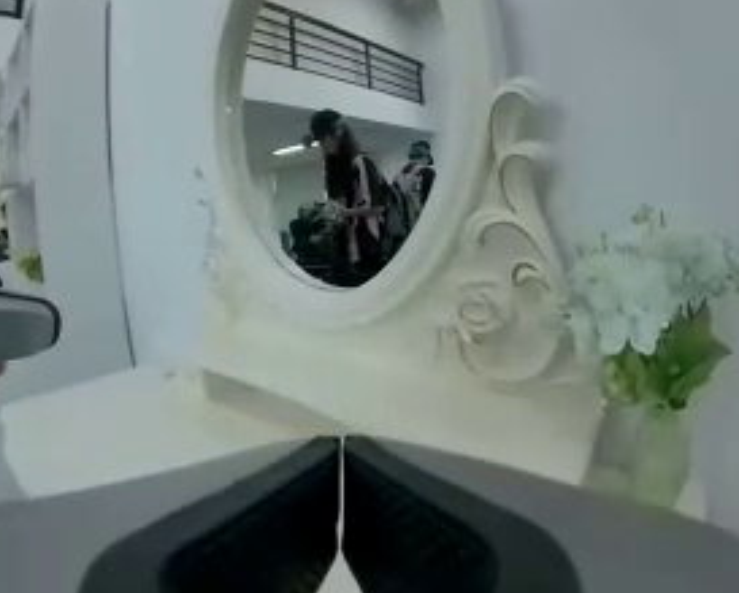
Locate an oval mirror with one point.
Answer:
[347,155]

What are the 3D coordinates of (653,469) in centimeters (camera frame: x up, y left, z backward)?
(-15.9, -24.9, -32.1)

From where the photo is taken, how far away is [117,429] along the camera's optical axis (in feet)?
1.919

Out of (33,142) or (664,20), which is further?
(33,142)

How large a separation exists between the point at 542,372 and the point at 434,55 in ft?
1.246

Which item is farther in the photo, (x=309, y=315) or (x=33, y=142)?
(x=33, y=142)

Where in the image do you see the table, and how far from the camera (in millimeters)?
(104, 426), 593 millimeters

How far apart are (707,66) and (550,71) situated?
153 millimetres

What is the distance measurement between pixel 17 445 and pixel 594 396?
0.785 metres

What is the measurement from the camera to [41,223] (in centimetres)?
101.2

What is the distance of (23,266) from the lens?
3.924 ft

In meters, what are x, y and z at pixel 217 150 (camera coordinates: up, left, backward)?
(0.254, 0.267, -0.658)

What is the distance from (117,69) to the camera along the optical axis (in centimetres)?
100.2

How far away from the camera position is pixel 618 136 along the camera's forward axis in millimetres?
346

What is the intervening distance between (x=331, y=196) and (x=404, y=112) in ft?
0.551

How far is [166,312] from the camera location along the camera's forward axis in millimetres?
1020

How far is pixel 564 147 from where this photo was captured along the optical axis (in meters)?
0.376

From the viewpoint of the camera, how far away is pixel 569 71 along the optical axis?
353 millimetres

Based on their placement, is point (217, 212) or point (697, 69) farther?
point (217, 212)
